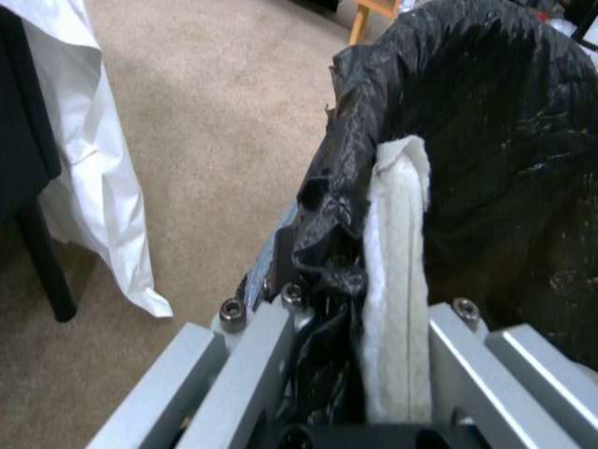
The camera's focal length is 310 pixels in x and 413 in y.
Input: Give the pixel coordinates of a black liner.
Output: (474, 113)
